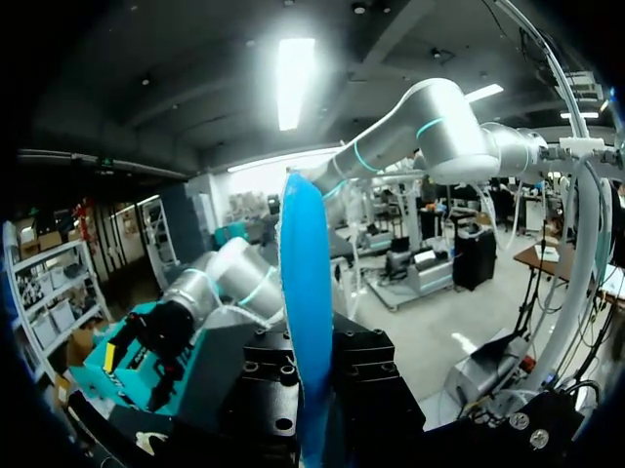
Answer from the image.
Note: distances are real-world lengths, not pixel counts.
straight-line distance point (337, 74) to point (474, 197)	2.80 m
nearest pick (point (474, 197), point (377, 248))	point (474, 197)
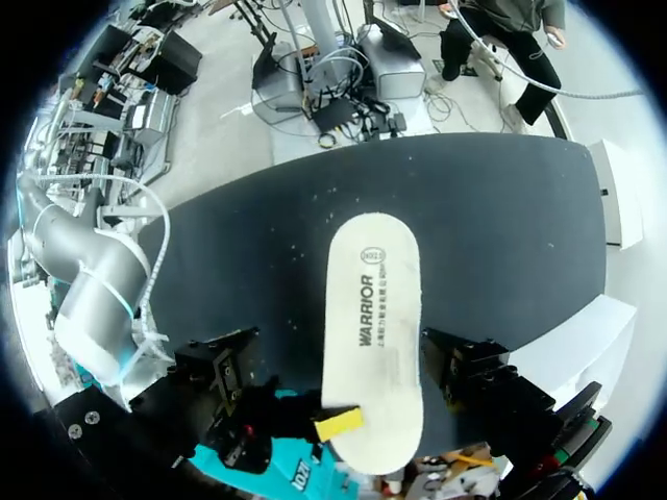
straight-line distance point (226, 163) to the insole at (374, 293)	1.32 m
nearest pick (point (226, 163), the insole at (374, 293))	the insole at (374, 293)
